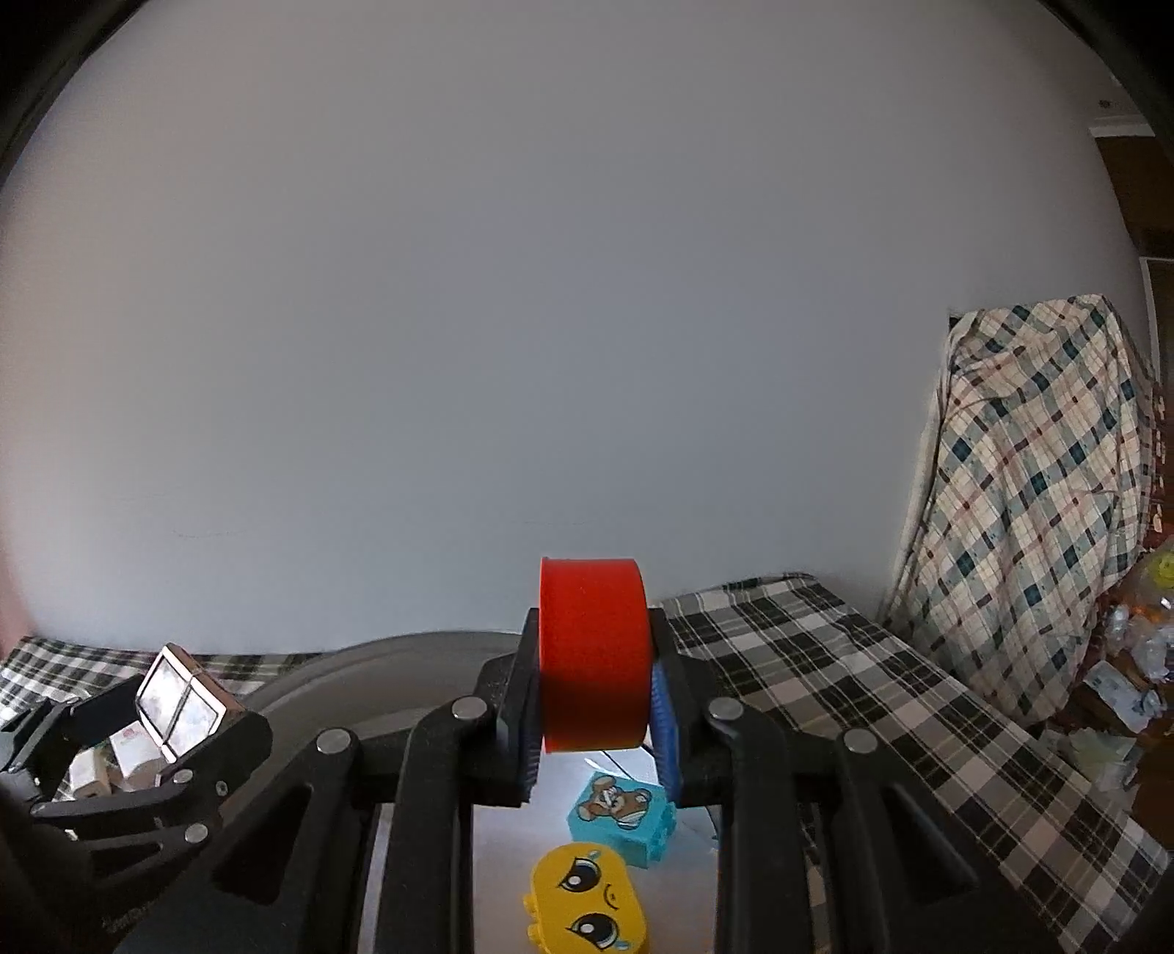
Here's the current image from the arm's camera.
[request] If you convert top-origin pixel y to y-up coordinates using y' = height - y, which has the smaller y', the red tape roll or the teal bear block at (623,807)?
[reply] the teal bear block
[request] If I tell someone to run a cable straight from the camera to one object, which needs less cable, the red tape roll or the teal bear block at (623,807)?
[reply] the red tape roll
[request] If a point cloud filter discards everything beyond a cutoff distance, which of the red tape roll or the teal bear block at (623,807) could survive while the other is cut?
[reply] the red tape roll
